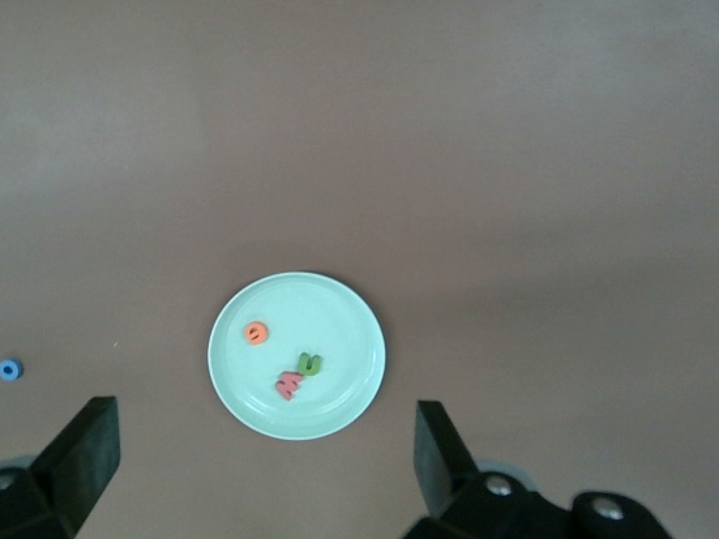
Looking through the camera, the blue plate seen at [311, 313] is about 57.6 centimetres away.
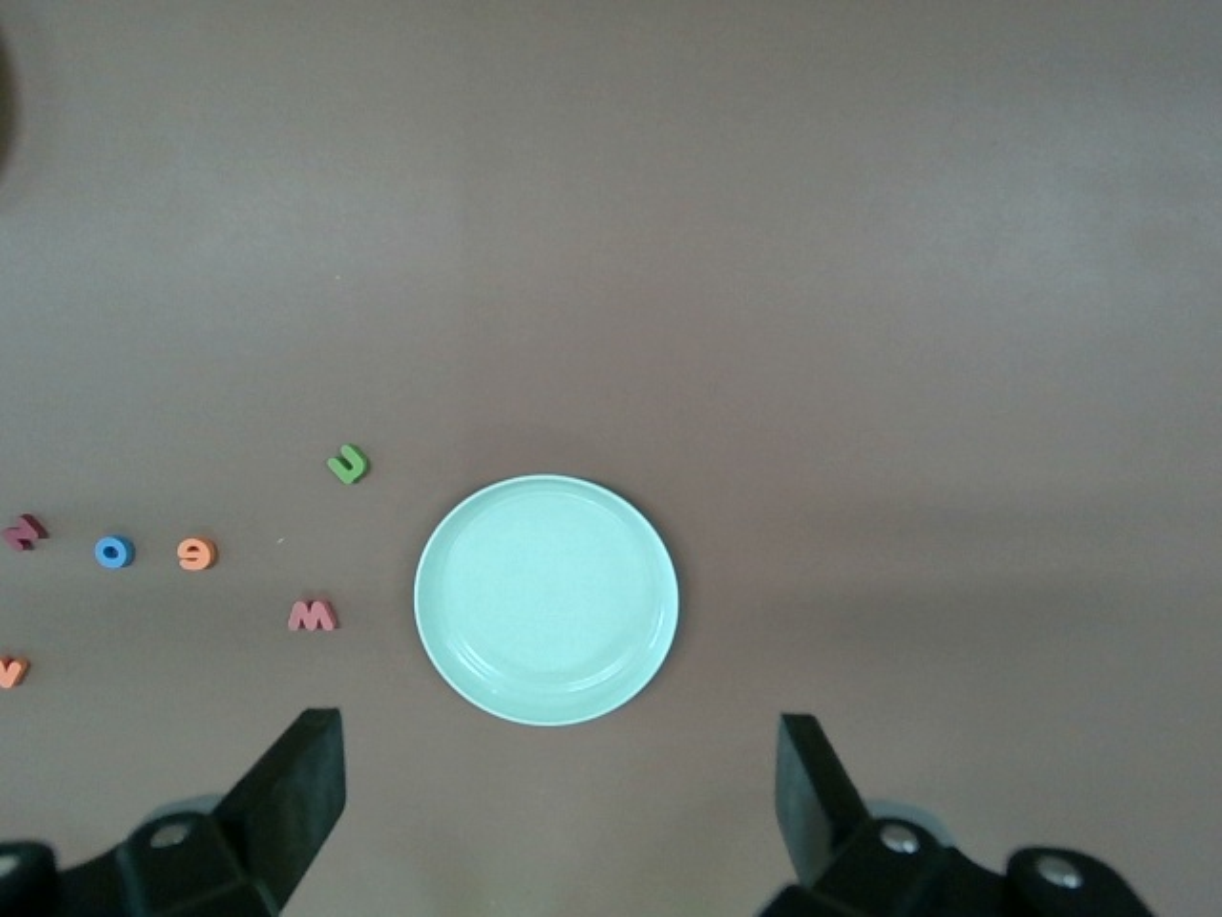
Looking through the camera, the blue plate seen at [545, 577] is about 57.1 centimetres away.
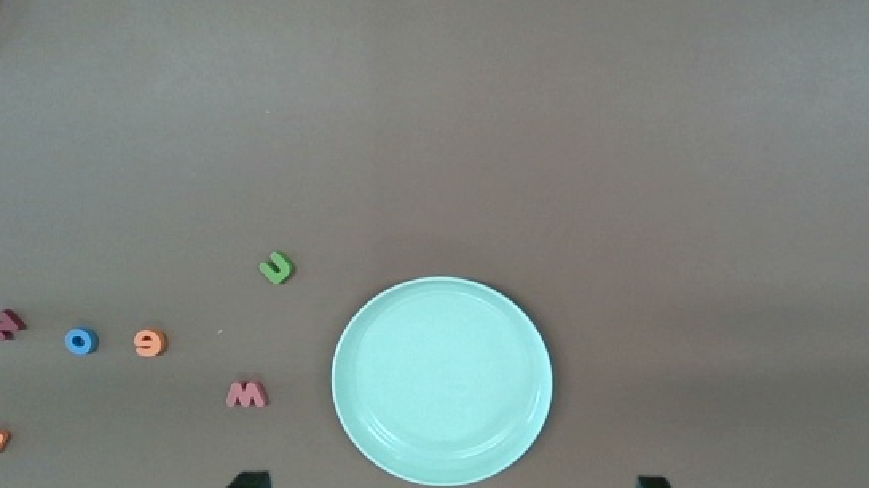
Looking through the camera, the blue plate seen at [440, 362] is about 57.1 centimetres away.
